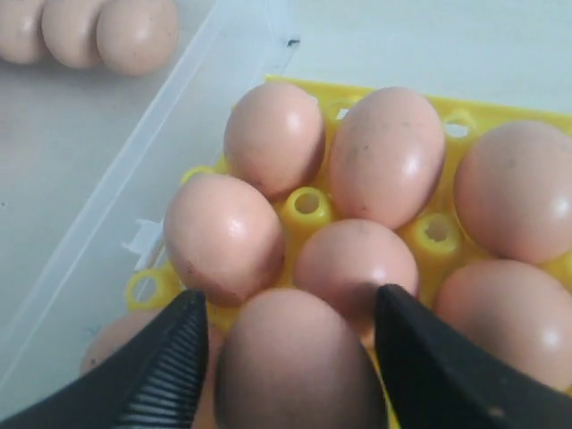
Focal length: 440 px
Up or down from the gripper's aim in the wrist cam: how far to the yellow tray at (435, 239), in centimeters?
0.6 up
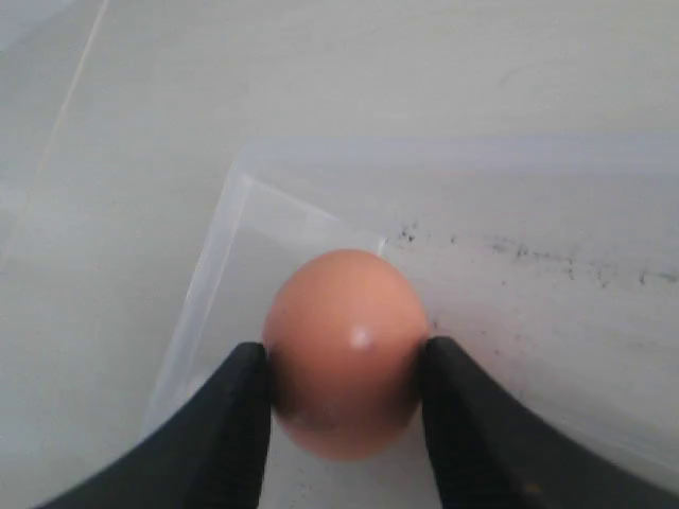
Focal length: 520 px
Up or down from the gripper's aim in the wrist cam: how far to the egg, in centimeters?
1.8 up
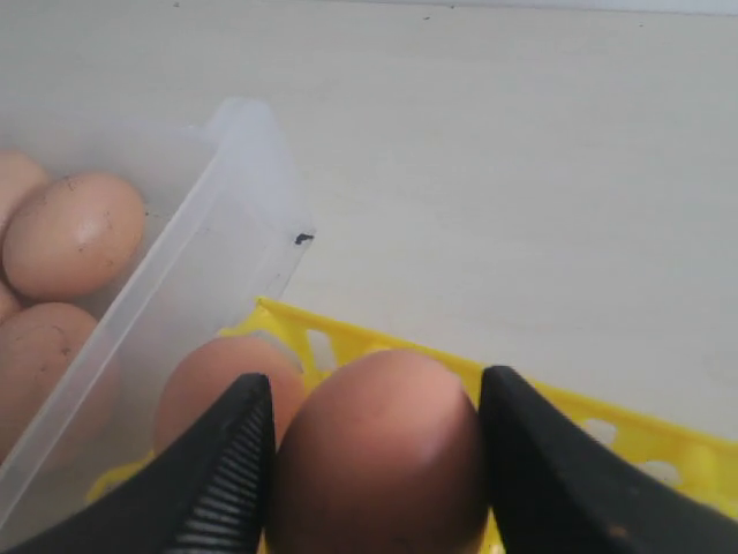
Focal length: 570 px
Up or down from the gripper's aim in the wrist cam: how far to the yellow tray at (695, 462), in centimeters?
3.3 down
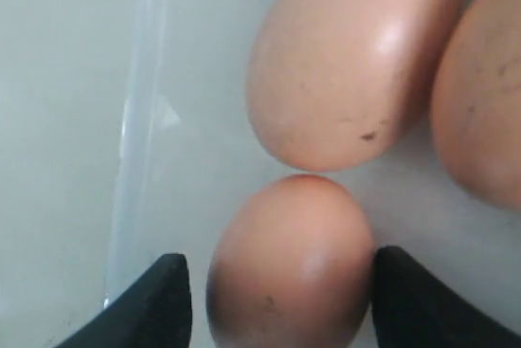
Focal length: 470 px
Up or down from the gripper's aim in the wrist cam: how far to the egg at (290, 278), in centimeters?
1.5 up
